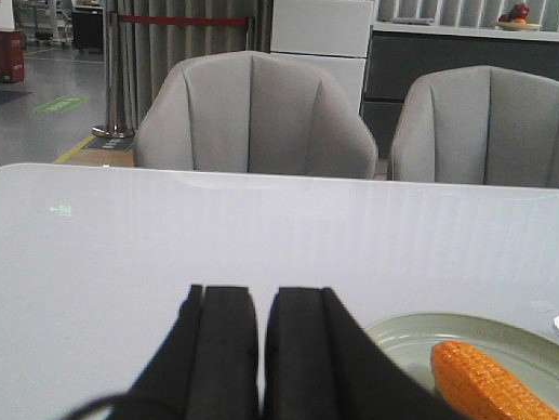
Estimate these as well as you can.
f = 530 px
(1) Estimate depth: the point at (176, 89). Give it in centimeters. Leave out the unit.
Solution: 108.1
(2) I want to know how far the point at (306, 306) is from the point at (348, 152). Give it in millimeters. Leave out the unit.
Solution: 994
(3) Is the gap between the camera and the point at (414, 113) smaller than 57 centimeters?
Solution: No
